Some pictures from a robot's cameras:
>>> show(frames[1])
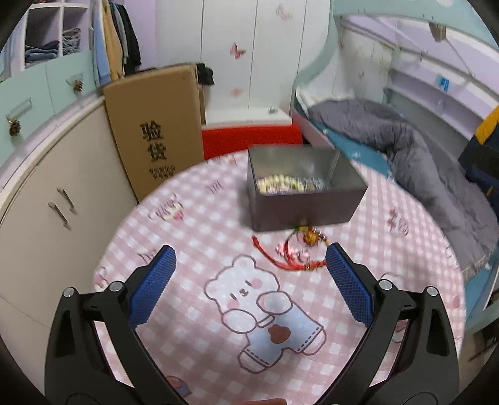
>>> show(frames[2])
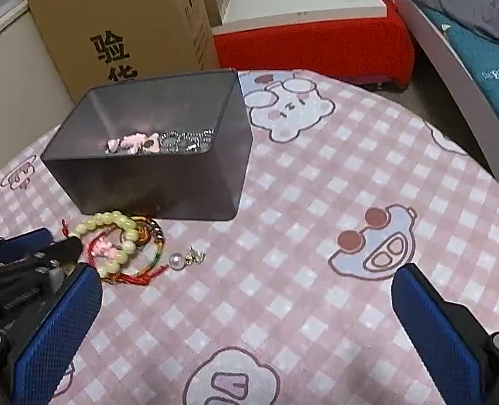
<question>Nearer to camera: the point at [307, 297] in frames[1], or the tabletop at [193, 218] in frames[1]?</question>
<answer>The point at [307, 297] in frames[1] is nearer the lens.</answer>
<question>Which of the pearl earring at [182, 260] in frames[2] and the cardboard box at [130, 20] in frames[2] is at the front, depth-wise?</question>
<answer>The pearl earring is closer to the camera.</answer>
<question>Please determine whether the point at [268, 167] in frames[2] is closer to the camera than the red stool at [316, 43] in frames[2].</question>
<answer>Yes</answer>
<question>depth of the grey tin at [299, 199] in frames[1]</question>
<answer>It's about 20.3 cm away.</answer>
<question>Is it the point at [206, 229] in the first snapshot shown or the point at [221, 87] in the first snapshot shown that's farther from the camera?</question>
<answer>The point at [221, 87] in the first snapshot shown sits farther back.</answer>
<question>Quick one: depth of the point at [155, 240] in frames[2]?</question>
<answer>I'd estimate 25.5 cm.</answer>
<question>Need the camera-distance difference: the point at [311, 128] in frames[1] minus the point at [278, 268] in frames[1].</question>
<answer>by 110.0 cm</answer>
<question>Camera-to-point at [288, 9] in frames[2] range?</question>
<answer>Estimated at 122.7 cm.</answer>
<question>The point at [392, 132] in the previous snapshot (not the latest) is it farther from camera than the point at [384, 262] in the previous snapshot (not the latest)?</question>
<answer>Yes</answer>
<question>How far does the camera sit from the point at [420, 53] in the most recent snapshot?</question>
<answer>138.9 cm, roughly.</answer>
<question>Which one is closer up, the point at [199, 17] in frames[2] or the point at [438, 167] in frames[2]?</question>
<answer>It's the point at [438, 167] in frames[2].</answer>
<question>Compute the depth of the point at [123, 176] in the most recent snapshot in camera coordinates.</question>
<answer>That's 23.5 cm.</answer>
